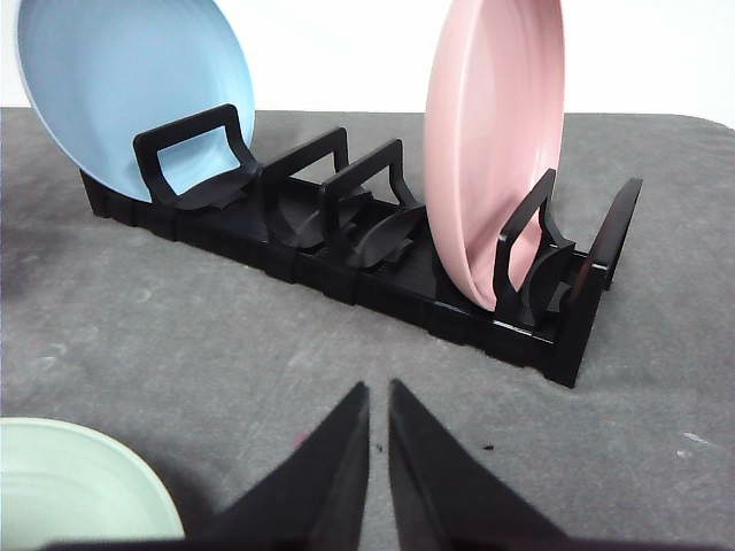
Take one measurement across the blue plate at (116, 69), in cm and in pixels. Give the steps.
True size: about 18.8 cm
Edges: (31, 101), (253, 101)
Size in the image = 253 - 31 = 222 px
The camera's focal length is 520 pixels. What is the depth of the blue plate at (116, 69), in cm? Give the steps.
Depth = focal length * true size / size in the image = 520 * 18.8 / 222 = 44.0 cm
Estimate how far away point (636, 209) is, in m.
0.463
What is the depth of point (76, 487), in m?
0.216
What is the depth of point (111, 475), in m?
0.215
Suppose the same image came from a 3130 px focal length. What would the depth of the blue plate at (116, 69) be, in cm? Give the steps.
Depth = focal length * true size / size in the image = 3130 * 18.8 / 222 = 265.1 cm
